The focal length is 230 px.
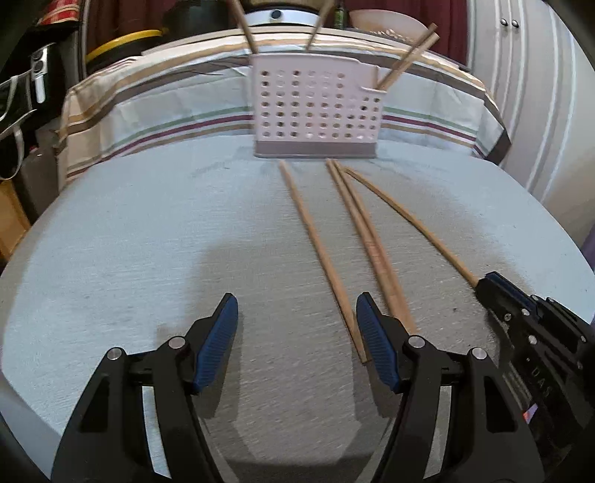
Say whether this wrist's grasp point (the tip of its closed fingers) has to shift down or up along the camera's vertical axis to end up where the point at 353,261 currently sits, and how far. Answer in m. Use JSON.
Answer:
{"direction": "up", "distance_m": 0.019}

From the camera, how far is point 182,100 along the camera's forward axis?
0.398 metres

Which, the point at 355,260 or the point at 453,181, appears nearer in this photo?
the point at 355,260

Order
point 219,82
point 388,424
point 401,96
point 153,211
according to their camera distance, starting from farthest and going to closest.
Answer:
point 401,96, point 219,82, point 153,211, point 388,424

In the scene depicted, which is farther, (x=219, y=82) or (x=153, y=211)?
(x=219, y=82)

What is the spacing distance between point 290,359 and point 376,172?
248 millimetres

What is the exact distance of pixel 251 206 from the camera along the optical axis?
8.21 inches

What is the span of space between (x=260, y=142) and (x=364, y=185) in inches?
5.97

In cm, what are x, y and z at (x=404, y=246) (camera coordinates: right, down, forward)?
(8.7, 0.5, 17.3)

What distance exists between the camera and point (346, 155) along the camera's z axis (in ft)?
1.002

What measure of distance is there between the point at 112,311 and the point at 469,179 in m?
0.484

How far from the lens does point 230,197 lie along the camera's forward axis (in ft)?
0.720

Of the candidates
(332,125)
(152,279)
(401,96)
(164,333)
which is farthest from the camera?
(401,96)

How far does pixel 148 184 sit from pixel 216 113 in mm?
279

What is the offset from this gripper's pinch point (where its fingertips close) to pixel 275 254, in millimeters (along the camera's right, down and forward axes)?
(-15, -25, 33)

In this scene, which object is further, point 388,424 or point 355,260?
point 355,260

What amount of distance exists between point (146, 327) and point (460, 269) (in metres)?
0.232

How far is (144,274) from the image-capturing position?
0.468ft

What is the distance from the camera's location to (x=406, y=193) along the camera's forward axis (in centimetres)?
23.8

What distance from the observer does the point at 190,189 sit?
233mm

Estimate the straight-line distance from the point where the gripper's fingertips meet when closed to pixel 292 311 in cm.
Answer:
0.8

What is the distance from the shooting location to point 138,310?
0.393ft

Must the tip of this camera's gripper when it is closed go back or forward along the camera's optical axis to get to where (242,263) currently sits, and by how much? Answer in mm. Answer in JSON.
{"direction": "forward", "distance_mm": 26}

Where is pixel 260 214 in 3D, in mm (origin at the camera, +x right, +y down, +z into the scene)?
(-33, -22, 199)

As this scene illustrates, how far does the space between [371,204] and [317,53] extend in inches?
14.86

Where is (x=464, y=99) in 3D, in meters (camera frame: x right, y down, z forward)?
(0.431, -0.364, 0.386)

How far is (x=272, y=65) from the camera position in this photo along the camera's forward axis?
0.715ft
